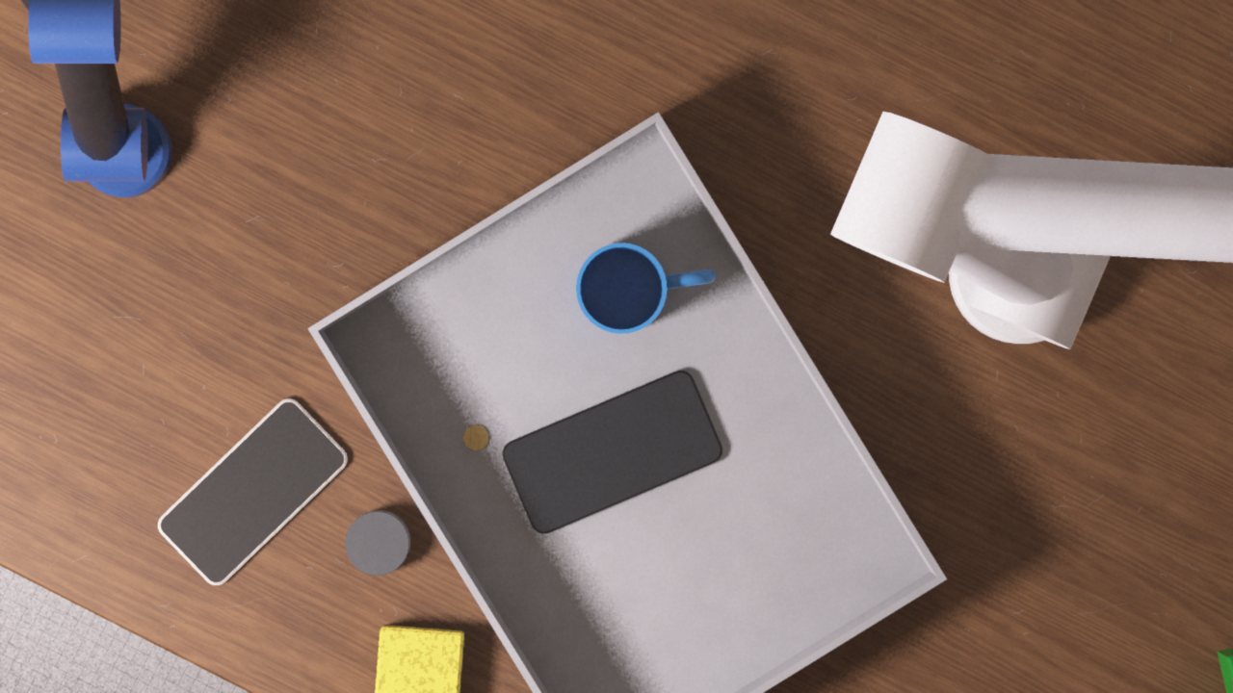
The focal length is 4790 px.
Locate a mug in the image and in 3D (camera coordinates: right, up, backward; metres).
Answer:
(627, 287), at (0.008, 0.044, -3.555)

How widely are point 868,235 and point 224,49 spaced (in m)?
0.681

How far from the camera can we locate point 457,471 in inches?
140.17

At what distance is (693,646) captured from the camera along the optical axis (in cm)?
356.1

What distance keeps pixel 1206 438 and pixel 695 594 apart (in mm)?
397

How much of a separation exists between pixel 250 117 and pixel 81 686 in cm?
106.2

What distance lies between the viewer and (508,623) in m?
3.561

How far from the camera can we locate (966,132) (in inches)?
140.23

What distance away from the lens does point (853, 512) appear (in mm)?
3561

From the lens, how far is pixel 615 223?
3559 millimetres

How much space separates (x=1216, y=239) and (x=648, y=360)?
1.940ft

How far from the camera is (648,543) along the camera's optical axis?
140.19 inches

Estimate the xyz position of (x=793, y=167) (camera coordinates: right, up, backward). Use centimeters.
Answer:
(13.1, 13.3, -356.2)

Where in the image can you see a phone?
[612,451]

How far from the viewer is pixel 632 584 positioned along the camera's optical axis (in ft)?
11.683

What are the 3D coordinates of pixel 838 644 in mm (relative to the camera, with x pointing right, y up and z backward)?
(162, -217, -3489)
